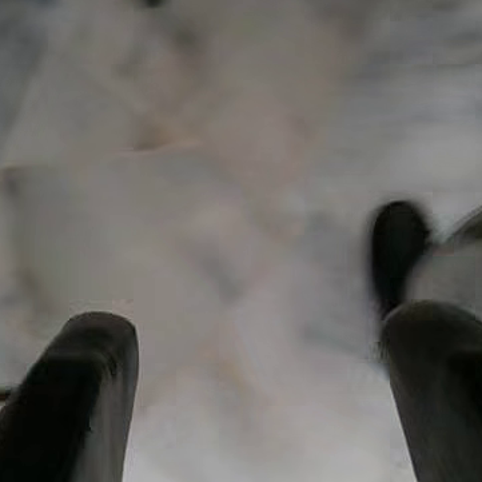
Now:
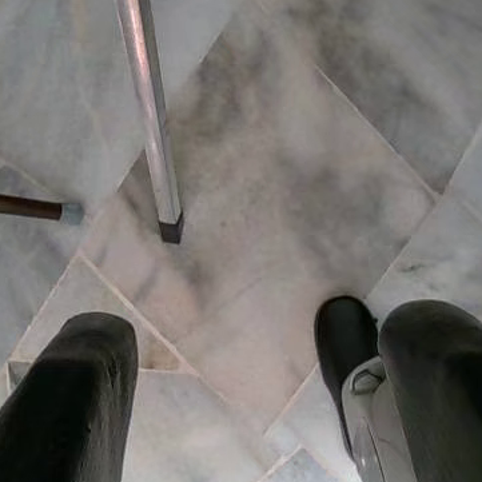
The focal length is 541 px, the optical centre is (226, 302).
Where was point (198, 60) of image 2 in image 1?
out of view
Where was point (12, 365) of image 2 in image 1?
[2, 172]
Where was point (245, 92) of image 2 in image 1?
out of view
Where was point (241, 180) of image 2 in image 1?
out of view
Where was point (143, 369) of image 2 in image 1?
[138, 152]
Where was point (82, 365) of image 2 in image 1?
on the gripper
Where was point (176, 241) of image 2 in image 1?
[156, 2]
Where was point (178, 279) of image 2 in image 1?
[163, 47]
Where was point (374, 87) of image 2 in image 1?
out of view
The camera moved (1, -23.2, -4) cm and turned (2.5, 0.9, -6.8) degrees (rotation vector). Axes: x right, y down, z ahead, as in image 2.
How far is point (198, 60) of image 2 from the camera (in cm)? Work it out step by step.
Same point in image 1: out of view, so can't triangulate
Depth by eye ≈ 61.4 cm
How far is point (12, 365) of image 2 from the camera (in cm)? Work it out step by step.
Same point in image 1: (2, 172)
Lens distortion: small
Without the rotation = (2, 172) rotated by (-2.5, -0.9, 6.8) degrees = (10, 170)
Parallax in y = 170 - 365 = -195 px
Pixels from centre = 170 - 302 = -132 px
Depth = (focal length × move down - pixels from centre × move ahead) / parallax = (541 × (-23.2) - (-132) × (-4)) / (-195) = (-12551.2 - 528) / (-195) = -13079.2 / (-195) = 67.1 cm
